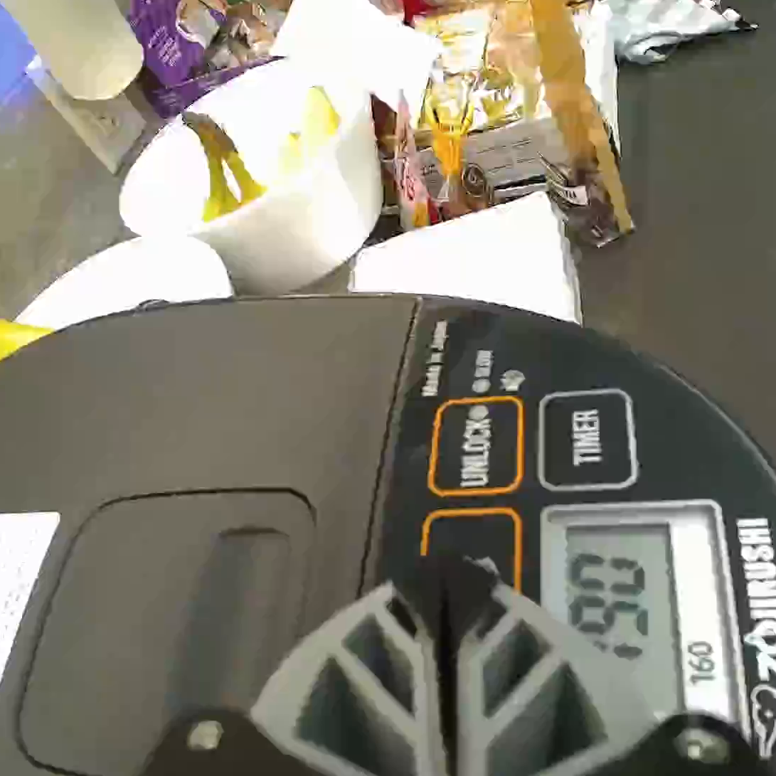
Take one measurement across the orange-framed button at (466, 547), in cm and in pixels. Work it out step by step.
True size ~ 1.8 cm
Edge pixels: (421, 546), (521, 549)
Size in pixels = sqrt((521 - 421)**2 + (549 - 546)**2) = 100 px
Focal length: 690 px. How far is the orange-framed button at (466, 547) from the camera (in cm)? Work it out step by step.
Distance = focal length * true size / size in pixels = 690 * 1.8 / 100 = 12.4 cm
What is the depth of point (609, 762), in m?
0.073
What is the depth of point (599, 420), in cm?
13.1
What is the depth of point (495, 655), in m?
0.093
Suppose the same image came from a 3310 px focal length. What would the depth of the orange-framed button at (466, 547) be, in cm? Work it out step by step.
Distance = focal length * true size / size in pixels = 3310 * 1.8 / 100 = 59.6 cm
